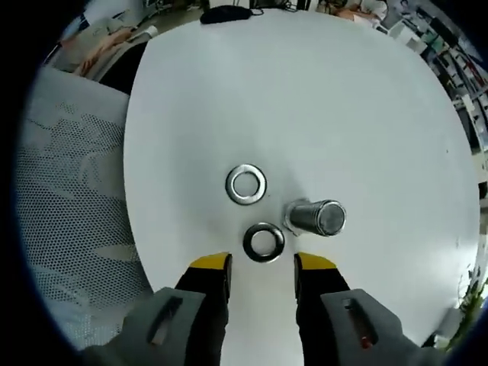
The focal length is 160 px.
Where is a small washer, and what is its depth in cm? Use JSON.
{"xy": [263, 226], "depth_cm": 13.7}
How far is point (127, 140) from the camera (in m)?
0.154
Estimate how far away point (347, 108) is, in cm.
16.4
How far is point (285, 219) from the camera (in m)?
0.136
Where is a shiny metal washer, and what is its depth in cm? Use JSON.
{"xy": [245, 168], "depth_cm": 14.7}
